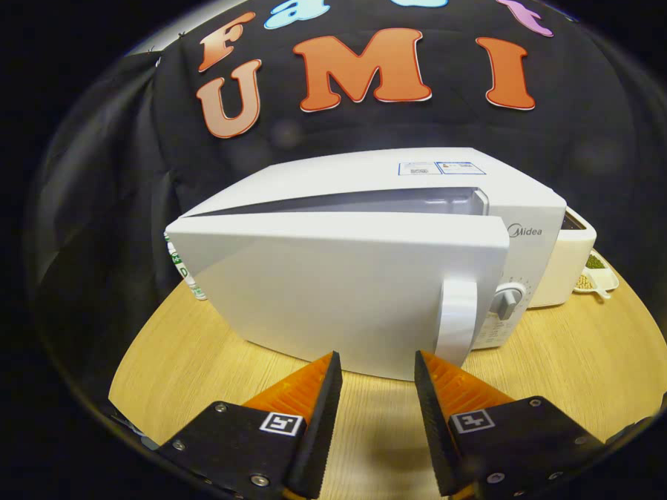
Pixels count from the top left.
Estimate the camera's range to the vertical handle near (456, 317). The camera is 11.6 cm from the vertical handle near (456, 317).
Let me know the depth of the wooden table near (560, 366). Roughly 17.7 cm from the viewpoint.
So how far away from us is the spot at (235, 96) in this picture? It's 56.5 cm away.
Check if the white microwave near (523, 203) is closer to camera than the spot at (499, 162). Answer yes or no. yes
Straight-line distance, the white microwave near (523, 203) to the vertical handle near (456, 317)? Around 10.6 cm, point to point.
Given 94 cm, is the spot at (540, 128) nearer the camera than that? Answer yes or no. yes
